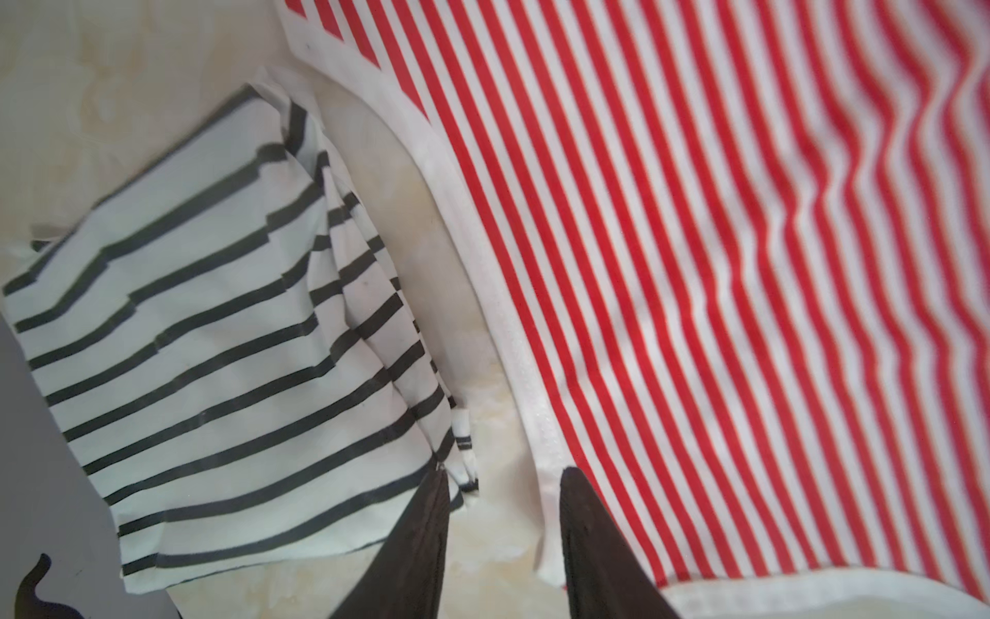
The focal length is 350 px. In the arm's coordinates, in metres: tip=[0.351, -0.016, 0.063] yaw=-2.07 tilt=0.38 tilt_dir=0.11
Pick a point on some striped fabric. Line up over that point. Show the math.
Striped fabric: pixel (723, 166)
Where the gripper would land: (522, 409)
Error right in the image: about 0.068 m
Error up in the image: about 0.088 m
Image right, in the arm's axes = (cos(yaw), sin(yaw)) = (cos(-2.07), sin(-2.07)) = (-0.479, -0.878)
Image up, in the arm's axes = (-sin(yaw), cos(yaw)) = (0.878, -0.479)
Move = error right * image right + error up * image up = 0.068 * (-0.479, -0.878) + 0.088 * (0.878, -0.479) = (0.045, -0.102) m
Target = tip + move = (0.351, -0.016) + (0.045, -0.102) = (0.396, -0.118) m
Distance to move = sqrt(0.045^2 + (-0.102)^2) = 0.111 m
Already lined up (within 0.02 m)? 0.111 >= 0.02, so no
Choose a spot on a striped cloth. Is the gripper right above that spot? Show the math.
Striped cloth: pixel (249, 398)
Where the gripper would land: (522, 409)
Error right in the image: about -0.107 m
Error up in the image: about 0.006 m
Image right, in the arm's axes = (cos(yaw), sin(yaw)) = (cos(-2.07), sin(-2.07)) = (-0.479, -0.878)
Image up, in the arm's axes = (-sin(yaw), cos(yaw)) = (0.878, -0.479)
Move = error right * image right + error up * image up = -0.107 * (-0.479, -0.878) + 0.006 * (0.878, -0.479) = (0.057, 0.091) m
Target = tip + move = (0.351, -0.016) + (0.057, 0.091) = (0.408, 0.075) m
Distance to move = sqrt(0.057^2 + 0.091^2) = 0.107 m
Lined up (within 0.02 m)? 0.107 >= 0.02, so no
